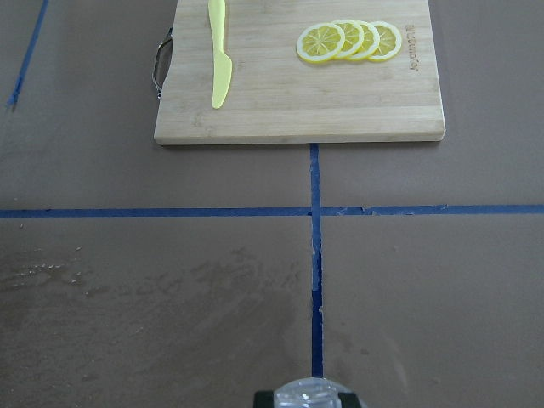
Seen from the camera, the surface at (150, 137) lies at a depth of 48.1 cm.
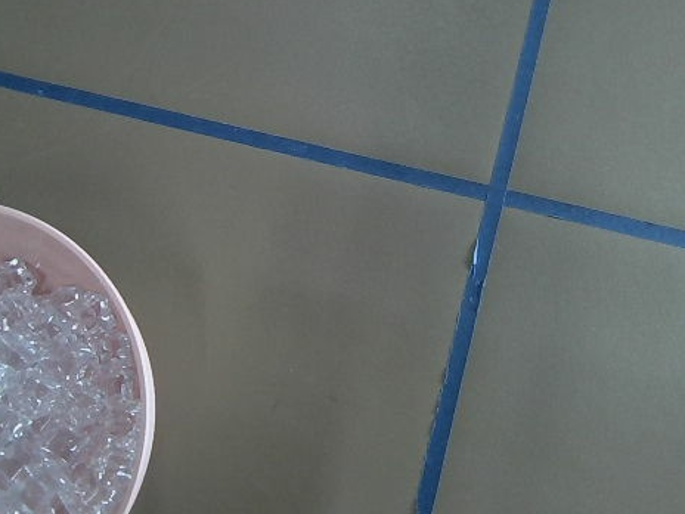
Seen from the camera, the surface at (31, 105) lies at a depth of 42.5 cm.
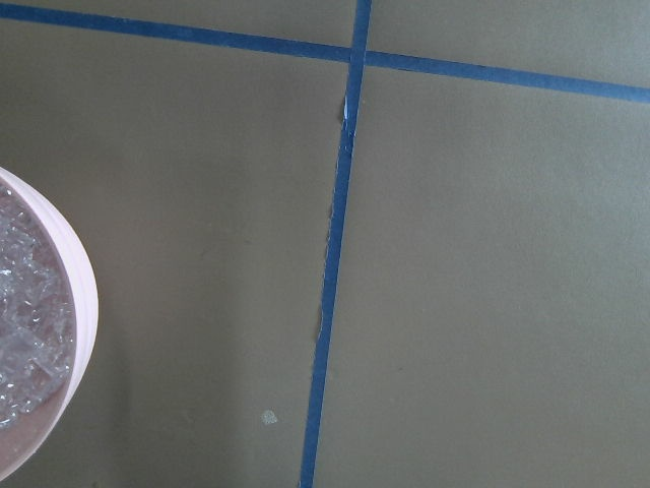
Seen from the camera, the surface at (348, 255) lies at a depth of 34.1 cm.
